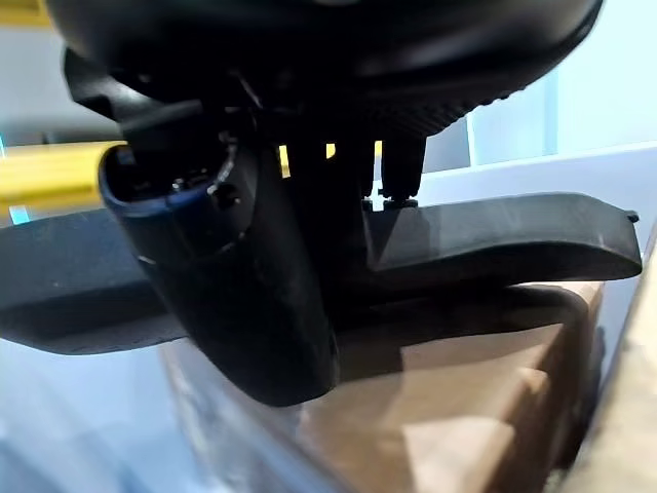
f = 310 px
Input: distance camera the point at (388,400)
Report lengths in cm. Digits only.
Output: 8.1
Input: distance camera the point at (297,396)
Report lengths in cm. Digits only.
Output: 7.8
Input: distance camera the point at (243,234)
Report lengths in cm. Digits only.
Output: 5.5
Input: distance camera the point at (327,431)
Report lengths in cm. Digits only.
Output: 7.7
Input: distance camera the point at (31,271)
Report lengths in cm. Digits only.
Output: 8.5
